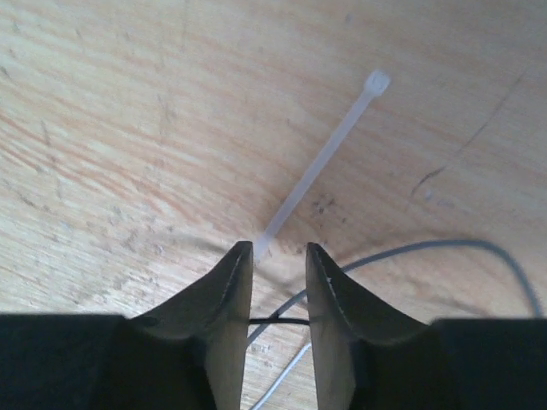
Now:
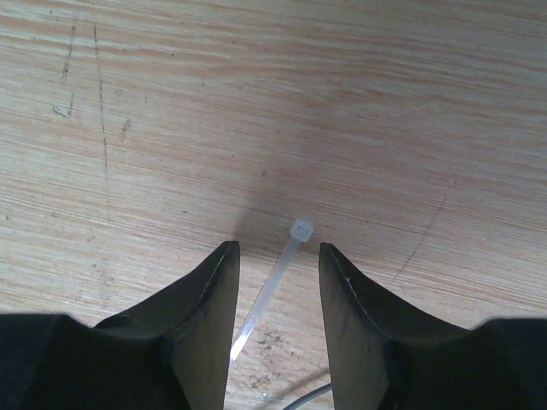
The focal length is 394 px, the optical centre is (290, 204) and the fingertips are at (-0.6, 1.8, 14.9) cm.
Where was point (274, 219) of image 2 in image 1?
[350, 68]
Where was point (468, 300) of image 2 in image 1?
[531, 185]
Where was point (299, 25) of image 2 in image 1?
out of view
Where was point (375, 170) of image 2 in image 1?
[459, 29]
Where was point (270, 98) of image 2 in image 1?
out of view
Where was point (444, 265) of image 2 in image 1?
[512, 143]
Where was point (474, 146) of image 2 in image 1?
out of view
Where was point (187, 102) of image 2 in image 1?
out of view
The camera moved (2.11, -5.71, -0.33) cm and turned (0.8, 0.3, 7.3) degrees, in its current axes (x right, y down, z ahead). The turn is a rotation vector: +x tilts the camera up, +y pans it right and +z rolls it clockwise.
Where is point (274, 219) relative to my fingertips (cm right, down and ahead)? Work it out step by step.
Same point in image 1: (350, 68)
Lens distortion: small
Corrected for the turn = (350, 68) rotated by (-0.8, -0.3, -7.3) degrees = (330, 68)
Shift in y = 68 - 219 = -151 px
Pixels from centre = 68 - 204 = -136 px
Depth = (focal length * move down - pixels from centre * move ahead) / shift = (394 * (-5.71) - (-136) * (-0.33)) / (-151) = (-2249.74 - 44.88) / (-151) = -2294.62 / (-151) = 15.2 cm
Right of the camera = (x - centre x) * depth / focal length = (274 - 290) * 15.2 / 394 = -0.6 cm
Down from the camera = (y - centre y) * depth / focal length = (219 - 204) * 15.2 / 394 = 0.6 cm
From the fingertips = (right, down, depth) - fingertips = (-0.6, 0.6, 15.2) - (-0.6, 1.8, 14.9) = (0.0, -1.2, 0.3) cm
Is that point where the fingertips would close? maybe
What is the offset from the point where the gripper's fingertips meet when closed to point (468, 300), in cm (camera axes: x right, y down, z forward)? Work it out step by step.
Same point in image 1: (531, 185)
Lens distortion: small
Corrected for the turn = (531, 185) rotated by (-0.8, -0.3, -7.3) degrees = (524, 160)
Shift in y = 160 - 300 = -140 px
Pixels from centre = 160 - 204 = -44 px
Depth = (focal length * move down - pixels from centre * move ahead) / shift = (394 * (-5.71) - (-44) * (-0.33)) / (-140) = (-2249.74 - 14.52) / (-140) = -2264.26 / (-140) = 16.2 cm
Right of the camera = (x - centre x) * depth / focal length = (468 - 290) * 16.2 / 394 = 7.3 cm
Down from the camera = (y - centre y) * depth / focal length = (300 - 204) * 16.2 / 394 = 3.9 cm
From the fingertips = (right, down, depth) - fingertips = (7.3, 3.9, 16.2) - (-0.6, 1.8, 14.9) = (7.9, 2.1, 1.3) cm
Is that point where the fingertips would close? no
